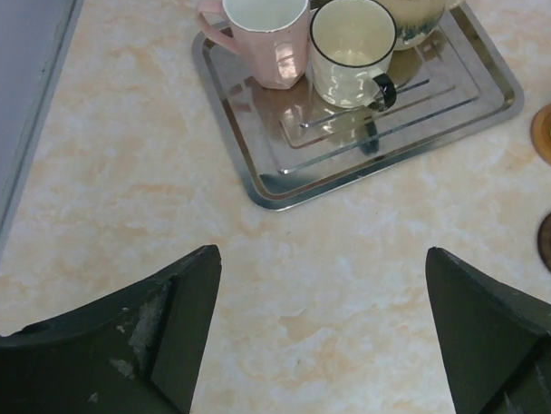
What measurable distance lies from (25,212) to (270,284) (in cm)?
28.4

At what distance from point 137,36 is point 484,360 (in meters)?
0.549

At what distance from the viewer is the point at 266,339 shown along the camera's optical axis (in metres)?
0.396

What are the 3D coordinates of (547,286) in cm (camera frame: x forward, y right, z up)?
(37.9, 28.6, -8.4)

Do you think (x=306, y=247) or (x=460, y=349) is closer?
(x=460, y=349)

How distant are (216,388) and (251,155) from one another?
0.806 feet

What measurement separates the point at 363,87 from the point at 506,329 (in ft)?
1.202

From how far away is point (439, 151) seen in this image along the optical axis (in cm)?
43.5

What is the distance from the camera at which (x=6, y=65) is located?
0.506m

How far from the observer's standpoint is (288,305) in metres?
0.404

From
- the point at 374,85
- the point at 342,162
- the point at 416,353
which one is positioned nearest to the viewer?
the point at 416,353

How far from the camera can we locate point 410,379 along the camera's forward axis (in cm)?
37.0

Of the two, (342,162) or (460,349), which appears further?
(342,162)

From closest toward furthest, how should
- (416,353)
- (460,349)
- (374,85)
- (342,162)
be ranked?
(460,349) < (416,353) < (374,85) < (342,162)

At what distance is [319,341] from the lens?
1.279 ft

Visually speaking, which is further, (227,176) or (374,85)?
(227,176)

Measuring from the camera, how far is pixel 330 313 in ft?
1.301

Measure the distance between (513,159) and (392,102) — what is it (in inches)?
6.50

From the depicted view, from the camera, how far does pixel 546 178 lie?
0.412m

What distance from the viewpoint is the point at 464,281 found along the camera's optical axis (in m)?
0.103

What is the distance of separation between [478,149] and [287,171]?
0.223 m

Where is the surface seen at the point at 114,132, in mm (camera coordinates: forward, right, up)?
(483, -187, 88)

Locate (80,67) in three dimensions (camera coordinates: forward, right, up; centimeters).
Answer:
(51.4, -24.1, 17.3)
